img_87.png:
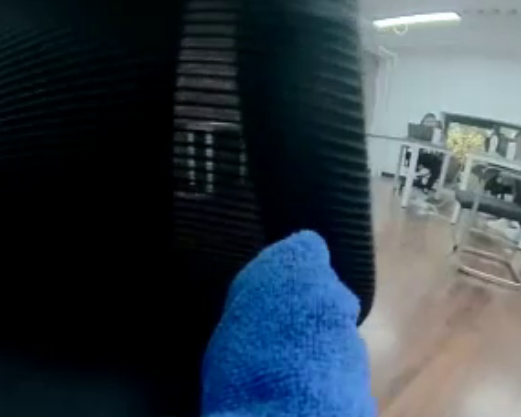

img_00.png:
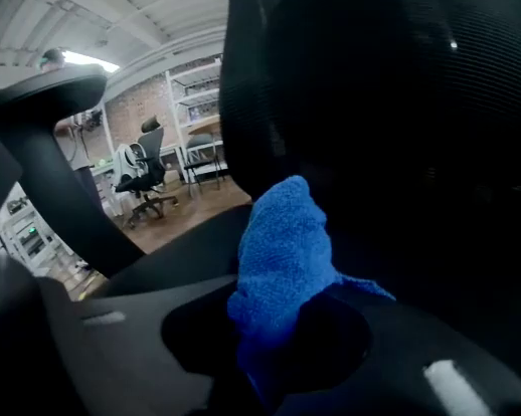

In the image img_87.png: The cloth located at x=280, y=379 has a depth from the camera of 69 millimetres.
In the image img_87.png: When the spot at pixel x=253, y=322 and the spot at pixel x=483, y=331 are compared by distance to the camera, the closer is the spot at pixel x=253, y=322.
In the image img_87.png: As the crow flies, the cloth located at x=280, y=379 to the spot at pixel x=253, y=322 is 19 millimetres.
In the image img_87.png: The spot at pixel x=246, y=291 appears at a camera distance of 88 millimetres.
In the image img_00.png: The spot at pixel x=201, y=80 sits 2182 millimetres from the camera.
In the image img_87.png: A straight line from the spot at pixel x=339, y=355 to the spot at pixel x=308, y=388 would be 15 millimetres long.
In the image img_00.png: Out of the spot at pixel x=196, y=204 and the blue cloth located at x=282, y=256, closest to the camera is the blue cloth located at x=282, y=256.
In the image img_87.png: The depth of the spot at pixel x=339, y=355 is 75 millimetres.
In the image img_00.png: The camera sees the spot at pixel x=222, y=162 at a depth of 2364 millimetres.
